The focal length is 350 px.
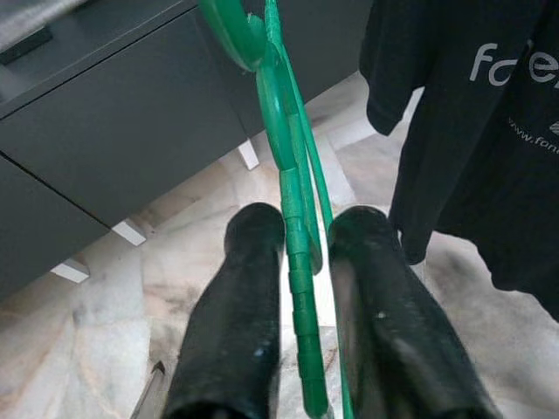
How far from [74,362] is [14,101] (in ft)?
2.217

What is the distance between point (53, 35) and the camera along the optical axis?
562 mm

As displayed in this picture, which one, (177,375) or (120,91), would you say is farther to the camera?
(120,91)

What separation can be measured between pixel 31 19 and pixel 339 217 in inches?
27.50

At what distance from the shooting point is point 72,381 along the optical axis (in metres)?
0.861

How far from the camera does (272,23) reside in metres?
0.154

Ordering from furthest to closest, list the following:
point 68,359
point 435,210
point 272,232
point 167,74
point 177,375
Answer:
point 68,359, point 167,74, point 435,210, point 272,232, point 177,375

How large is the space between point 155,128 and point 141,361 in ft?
1.847

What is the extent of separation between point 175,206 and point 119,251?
0.674ft

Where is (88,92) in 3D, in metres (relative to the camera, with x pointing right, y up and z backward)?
(-0.300, 0.181, -0.552)

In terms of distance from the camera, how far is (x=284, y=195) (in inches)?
4.11

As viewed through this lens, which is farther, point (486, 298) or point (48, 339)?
point (48, 339)

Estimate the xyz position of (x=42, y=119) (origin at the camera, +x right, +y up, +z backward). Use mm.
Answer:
(-366, 137, -541)

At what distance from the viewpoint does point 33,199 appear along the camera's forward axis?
0.631 m

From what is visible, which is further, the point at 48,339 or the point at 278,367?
the point at 48,339

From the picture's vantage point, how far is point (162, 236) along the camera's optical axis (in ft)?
3.288

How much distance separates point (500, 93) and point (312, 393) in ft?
1.157

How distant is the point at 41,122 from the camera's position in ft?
1.785

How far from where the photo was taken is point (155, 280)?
37.13 inches

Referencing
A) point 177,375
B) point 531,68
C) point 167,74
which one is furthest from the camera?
point 167,74

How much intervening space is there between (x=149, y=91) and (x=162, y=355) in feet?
1.999

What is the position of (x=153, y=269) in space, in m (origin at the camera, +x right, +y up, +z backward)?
(-0.343, -0.166, -0.960)

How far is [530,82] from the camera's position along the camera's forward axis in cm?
32.2
